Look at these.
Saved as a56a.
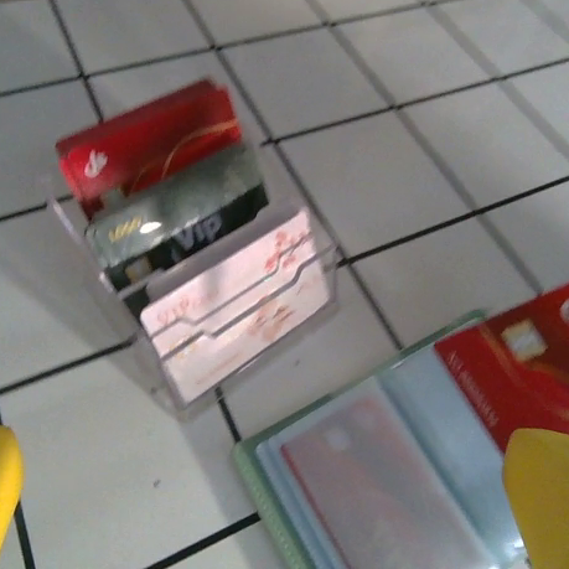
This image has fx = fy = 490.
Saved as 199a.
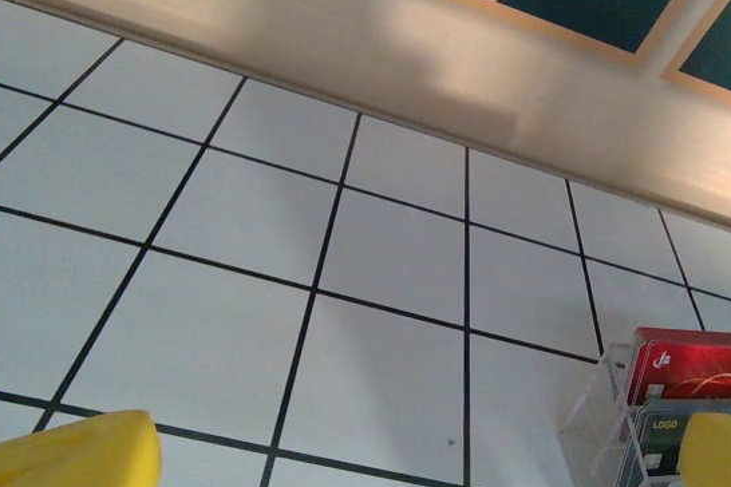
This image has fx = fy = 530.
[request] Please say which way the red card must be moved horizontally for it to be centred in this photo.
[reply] left
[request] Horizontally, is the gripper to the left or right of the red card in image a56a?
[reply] left
